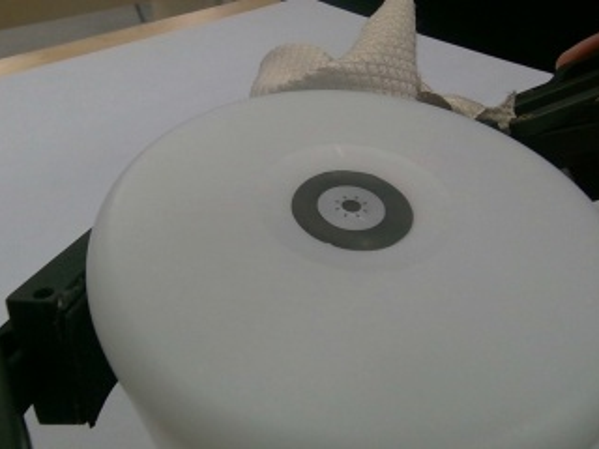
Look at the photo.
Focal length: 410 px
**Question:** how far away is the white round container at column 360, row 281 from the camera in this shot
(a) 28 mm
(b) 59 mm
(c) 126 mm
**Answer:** b

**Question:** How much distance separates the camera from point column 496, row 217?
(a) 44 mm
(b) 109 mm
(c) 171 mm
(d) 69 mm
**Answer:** d

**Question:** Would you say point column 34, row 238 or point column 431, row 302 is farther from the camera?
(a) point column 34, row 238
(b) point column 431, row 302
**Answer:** a

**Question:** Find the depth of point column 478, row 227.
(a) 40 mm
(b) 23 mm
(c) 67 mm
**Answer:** c

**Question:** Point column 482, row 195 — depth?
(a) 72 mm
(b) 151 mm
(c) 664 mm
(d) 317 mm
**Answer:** a

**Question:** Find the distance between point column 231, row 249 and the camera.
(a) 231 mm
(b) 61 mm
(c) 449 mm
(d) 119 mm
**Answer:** b

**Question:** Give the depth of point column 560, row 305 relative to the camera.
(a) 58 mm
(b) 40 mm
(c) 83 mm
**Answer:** a

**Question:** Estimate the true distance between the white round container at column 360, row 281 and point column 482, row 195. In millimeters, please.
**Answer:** 30 mm

